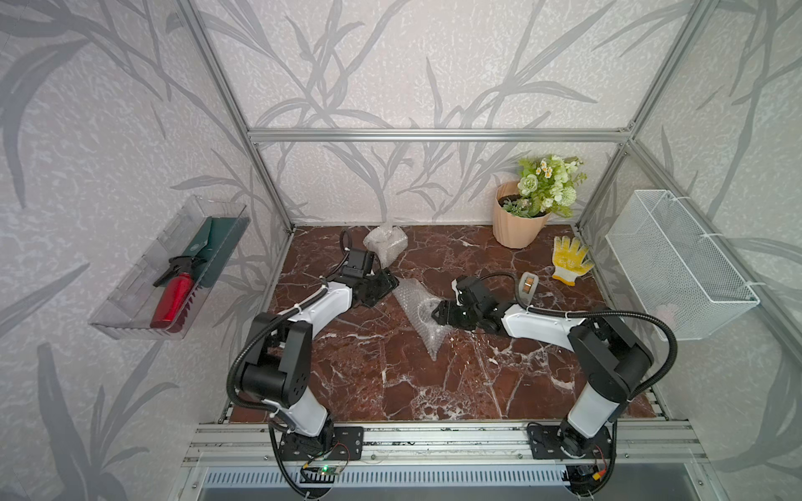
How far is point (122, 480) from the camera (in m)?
0.584
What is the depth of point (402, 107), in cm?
91.7
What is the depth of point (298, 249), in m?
1.154
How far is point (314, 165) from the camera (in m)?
1.067
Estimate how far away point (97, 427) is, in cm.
54.3
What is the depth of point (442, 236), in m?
1.197
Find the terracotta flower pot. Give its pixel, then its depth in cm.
(506, 224), 105.2 cm
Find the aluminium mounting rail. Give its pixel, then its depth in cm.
(486, 444), 76.2 cm
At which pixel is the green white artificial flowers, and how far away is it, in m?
(546, 185), 0.967 m
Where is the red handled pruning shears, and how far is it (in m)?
(176, 282), 0.626 m
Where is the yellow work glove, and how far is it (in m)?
(567, 260), 1.110 m
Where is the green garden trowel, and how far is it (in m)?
(216, 239), 0.761 m
